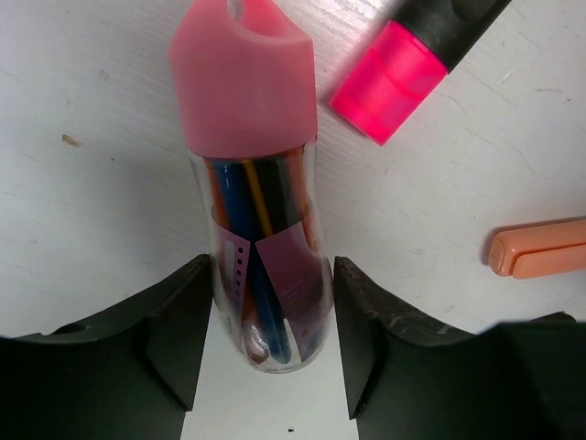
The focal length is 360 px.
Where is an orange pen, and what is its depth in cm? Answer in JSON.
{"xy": [550, 249], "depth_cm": 16.1}
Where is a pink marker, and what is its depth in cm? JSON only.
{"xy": [430, 34], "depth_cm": 11.0}
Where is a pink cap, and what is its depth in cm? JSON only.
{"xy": [399, 71], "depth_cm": 11.6}
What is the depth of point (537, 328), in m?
0.033
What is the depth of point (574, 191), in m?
0.162
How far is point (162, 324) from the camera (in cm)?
9.0
